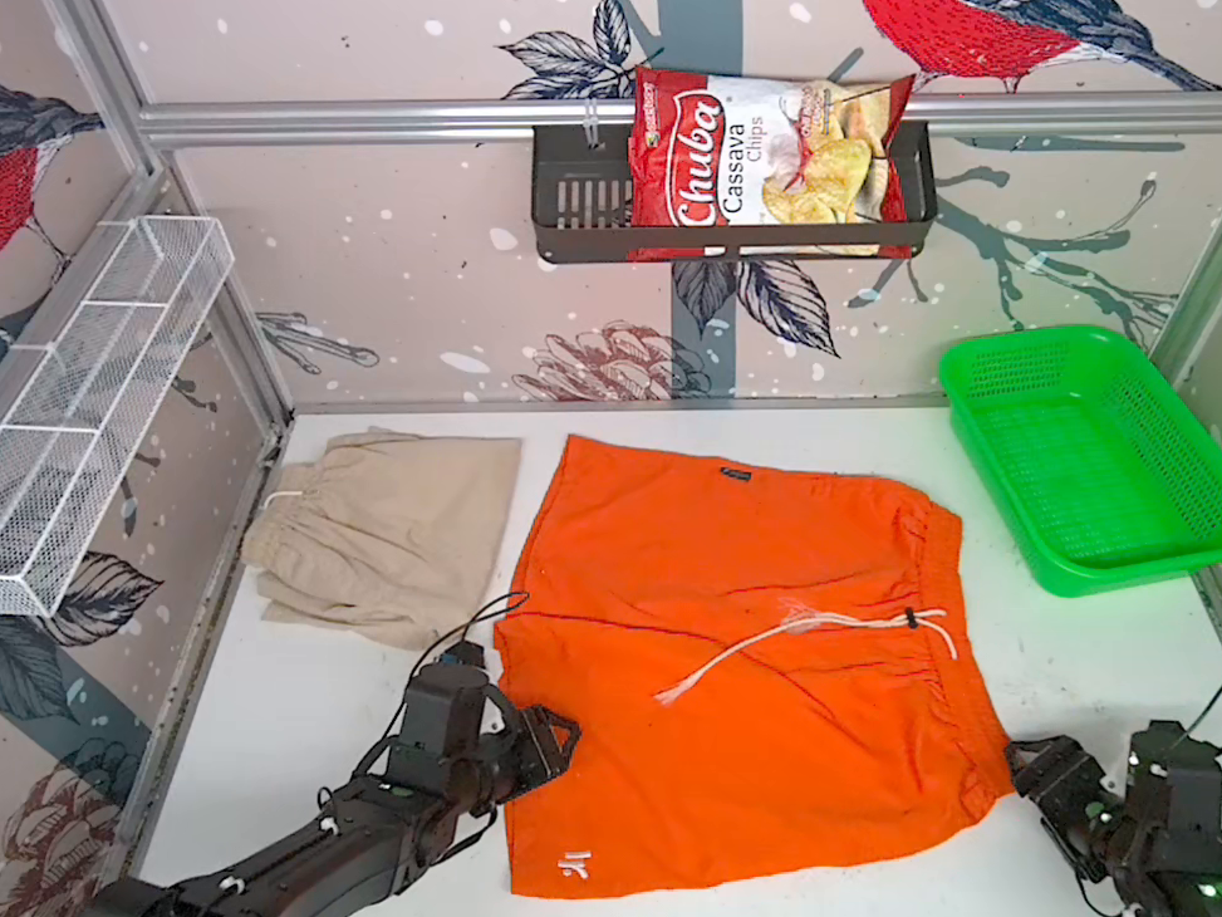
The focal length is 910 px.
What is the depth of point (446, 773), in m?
0.698
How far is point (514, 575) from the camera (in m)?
1.063
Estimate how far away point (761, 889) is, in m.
0.839
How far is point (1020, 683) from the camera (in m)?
0.976
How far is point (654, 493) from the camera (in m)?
1.130
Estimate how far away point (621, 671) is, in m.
0.967
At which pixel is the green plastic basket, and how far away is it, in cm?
(1063, 431), 121.0 cm
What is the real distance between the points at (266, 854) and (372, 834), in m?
0.077
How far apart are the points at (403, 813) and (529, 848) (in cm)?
24.9
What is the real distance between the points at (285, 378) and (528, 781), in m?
0.717
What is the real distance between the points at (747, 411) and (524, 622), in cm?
45.7
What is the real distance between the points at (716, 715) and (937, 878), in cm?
25.5
